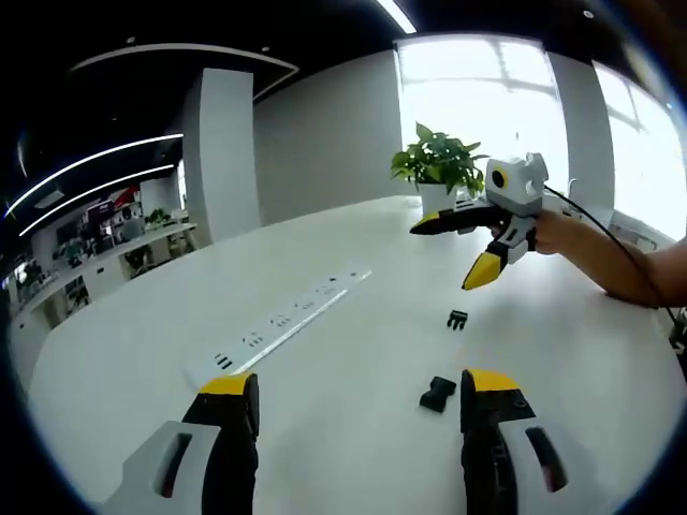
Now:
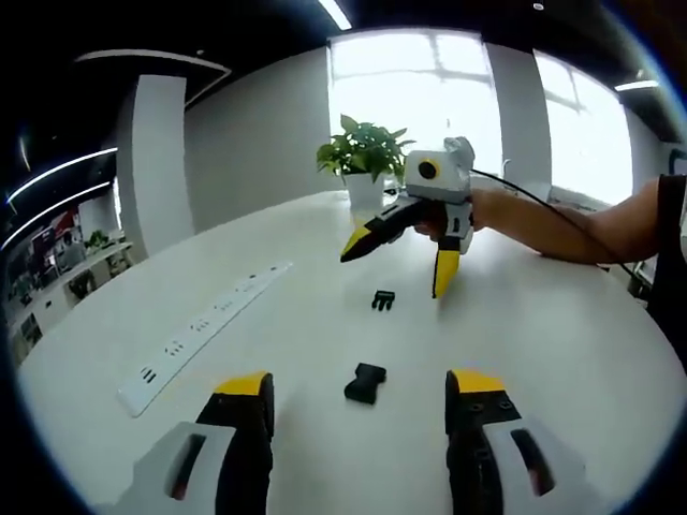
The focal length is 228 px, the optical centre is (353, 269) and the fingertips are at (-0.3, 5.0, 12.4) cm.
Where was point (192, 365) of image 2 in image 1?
[272, 358]
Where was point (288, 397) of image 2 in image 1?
[359, 401]
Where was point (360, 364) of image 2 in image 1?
[435, 377]
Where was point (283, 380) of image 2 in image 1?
[361, 384]
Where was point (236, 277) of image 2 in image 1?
[313, 277]
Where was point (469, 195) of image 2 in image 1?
[538, 213]
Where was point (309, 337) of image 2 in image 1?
[389, 347]
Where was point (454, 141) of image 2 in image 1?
[530, 156]
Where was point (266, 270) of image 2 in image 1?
[346, 275]
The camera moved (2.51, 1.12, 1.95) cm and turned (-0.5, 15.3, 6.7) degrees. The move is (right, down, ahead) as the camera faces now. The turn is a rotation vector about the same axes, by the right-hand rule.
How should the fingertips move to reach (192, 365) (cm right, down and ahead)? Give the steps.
Match in image 1: (272, 358)
Lens distortion: too large to triangulate
Depth ≈ 15.1 cm
Right of the camera ≈ -14.3 cm
Down from the camera ≈ 8.5 cm
From the fingertips = (right, down, depth) - fingertips = (-14.3, 8.5, 15.1) - (-0.3, 5.0, 12.4) = (-14.0, 3.5, 2.7) cm
Between the fingers? no
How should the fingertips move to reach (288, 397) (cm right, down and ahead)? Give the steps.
Match in image 1: (359, 401)
Lens distortion: too large to triangulate
Depth ≈ 13.1 cm
Right of the camera ≈ -4.4 cm
Down from the camera ≈ 8.6 cm
From the fingertips = (right, down, depth) - fingertips = (-4.4, 8.6, 13.1) - (-0.3, 5.0, 12.4) = (-4.1, 3.6, 0.7) cm
Between the fingers? no
